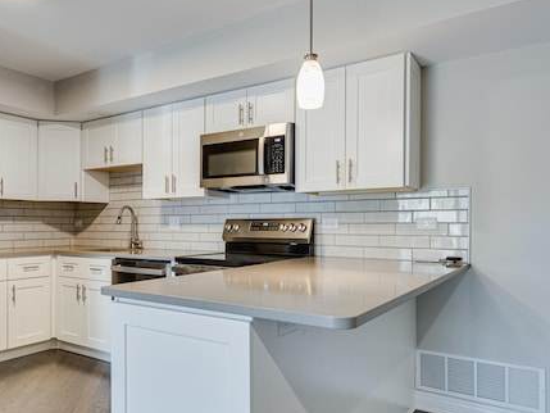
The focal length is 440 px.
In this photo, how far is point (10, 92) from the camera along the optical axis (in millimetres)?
3450

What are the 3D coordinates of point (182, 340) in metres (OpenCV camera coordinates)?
(-0.30, 0.43, 1.38)

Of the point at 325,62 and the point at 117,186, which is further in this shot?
the point at 117,186

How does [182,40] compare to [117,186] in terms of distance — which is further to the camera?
[117,186]

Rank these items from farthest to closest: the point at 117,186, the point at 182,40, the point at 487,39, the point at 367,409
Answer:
the point at 117,186
the point at 182,40
the point at 487,39
the point at 367,409

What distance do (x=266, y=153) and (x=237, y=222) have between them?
2.43 feet

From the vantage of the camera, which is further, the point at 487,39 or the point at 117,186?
the point at 117,186

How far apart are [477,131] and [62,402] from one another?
3004mm

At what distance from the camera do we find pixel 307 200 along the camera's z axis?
3168mm

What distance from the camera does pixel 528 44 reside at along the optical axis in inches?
98.2

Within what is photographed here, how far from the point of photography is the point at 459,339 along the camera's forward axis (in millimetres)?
2667

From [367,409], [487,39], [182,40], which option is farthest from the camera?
[182,40]

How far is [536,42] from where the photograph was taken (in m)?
2.48

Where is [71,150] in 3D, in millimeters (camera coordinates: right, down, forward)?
(-1920, -523, 4002)

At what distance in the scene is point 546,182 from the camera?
8.10 feet

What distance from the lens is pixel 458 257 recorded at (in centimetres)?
264

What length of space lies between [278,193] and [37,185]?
2.26 metres

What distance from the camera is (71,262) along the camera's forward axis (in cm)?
362

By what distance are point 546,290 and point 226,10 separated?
7.82 feet

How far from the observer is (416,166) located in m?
2.66

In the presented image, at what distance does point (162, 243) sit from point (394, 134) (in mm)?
2275

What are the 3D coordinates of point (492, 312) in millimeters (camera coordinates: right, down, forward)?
(1239, 608, 2582)

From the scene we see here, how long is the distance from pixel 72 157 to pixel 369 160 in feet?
9.29
